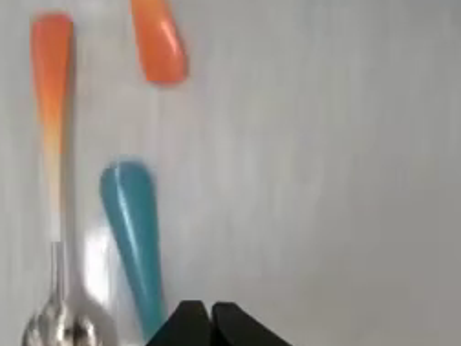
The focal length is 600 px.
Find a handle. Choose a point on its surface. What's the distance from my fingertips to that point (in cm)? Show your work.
Where the fingertips would meet: pixel (207, 329), depth ≈ 11.0 cm
Handle: pixel (50, 24), depth ≈ 23.2 cm
Ahead = object depth − fingertip depth = 23.2 − 11.0 = 12.2 cm
Right of the fingertips ≈ -5.0 cm
Down from the fingertips ≈ -9.8 cm
Distance = √(ahead² + right² + down²) = √(12.2² + (-5.0)² + (-9.8)²) = 16.4 cm
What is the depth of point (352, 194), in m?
0.218
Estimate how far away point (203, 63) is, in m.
0.227
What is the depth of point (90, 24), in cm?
23.3
